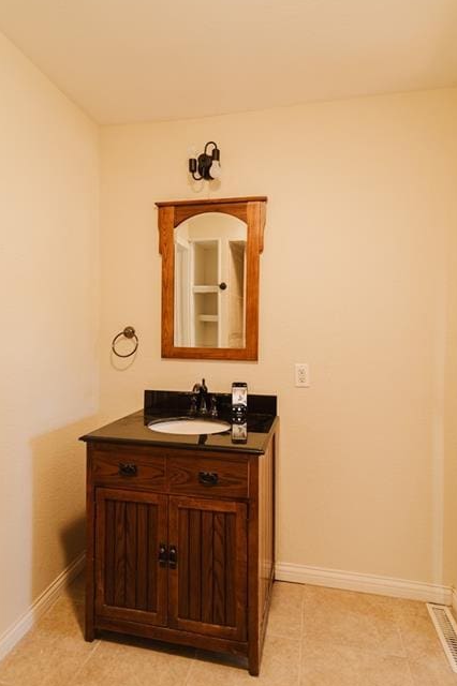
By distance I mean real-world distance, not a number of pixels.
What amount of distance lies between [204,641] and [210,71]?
2463mm

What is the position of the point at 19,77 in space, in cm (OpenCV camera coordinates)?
(-90, -115, 172)

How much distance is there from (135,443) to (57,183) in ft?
4.40

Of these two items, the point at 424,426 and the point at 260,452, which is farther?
the point at 424,426

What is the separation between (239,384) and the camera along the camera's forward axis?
2.04m

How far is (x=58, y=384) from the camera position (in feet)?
6.73

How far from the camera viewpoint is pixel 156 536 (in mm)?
1673

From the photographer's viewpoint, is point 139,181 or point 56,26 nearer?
point 56,26

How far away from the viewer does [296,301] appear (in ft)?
6.99

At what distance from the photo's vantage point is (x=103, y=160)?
2.35 metres

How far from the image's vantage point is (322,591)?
211 cm

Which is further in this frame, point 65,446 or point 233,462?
point 65,446

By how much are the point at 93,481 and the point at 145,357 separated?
81 cm

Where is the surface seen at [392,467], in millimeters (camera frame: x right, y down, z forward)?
(840, 639, 2052)

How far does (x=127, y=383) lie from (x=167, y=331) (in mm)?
405

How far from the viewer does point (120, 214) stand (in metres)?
2.35

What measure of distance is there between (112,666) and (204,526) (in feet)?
2.15

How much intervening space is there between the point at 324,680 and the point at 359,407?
1.13m

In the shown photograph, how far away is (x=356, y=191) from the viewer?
6.68 feet

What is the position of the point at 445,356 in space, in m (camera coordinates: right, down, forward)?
(1.08, 0.07, 1.97)

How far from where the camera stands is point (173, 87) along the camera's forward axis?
76.9 inches
